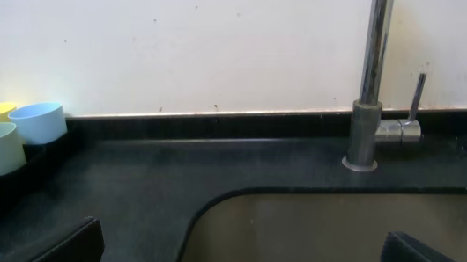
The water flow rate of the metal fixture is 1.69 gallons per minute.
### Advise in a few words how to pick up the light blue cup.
Grip its rim gently

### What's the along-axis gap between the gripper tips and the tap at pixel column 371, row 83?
29.5 cm

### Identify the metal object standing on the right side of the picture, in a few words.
A kitchen tap

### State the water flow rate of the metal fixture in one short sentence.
The flow rate is 1.69 gallons per minute.

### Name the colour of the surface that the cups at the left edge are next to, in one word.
Black

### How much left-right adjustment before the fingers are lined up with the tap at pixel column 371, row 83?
16.2 cm to the right

